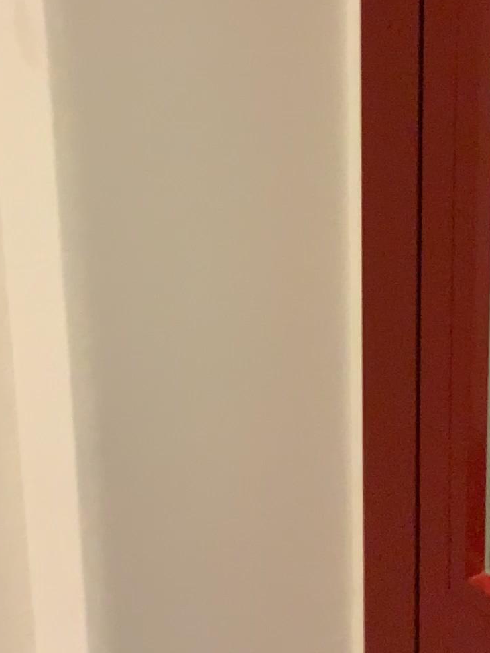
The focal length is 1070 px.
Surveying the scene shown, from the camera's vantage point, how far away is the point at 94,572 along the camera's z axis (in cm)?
82

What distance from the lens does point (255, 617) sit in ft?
3.01

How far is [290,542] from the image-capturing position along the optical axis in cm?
92

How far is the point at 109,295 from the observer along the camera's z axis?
30.0 inches

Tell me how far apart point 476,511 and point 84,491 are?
0.30 metres

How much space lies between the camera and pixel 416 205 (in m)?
0.80

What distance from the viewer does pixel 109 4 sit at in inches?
27.9

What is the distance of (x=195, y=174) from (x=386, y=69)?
169 millimetres

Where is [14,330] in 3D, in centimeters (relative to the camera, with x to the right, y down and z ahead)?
(-18, 0, 84)

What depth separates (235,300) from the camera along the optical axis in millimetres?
827

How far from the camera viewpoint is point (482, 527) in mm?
844

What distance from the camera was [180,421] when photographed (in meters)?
0.83

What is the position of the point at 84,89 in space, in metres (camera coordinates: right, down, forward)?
(-0.11, -0.16, 0.71)

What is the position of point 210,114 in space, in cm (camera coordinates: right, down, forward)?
(-3, -15, 77)
